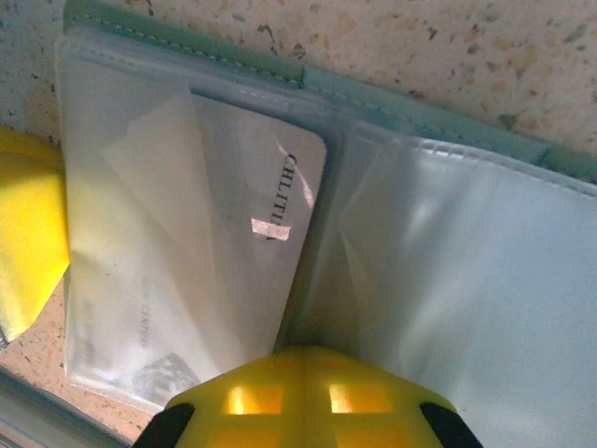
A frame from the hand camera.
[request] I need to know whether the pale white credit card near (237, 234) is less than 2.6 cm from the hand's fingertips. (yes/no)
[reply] no
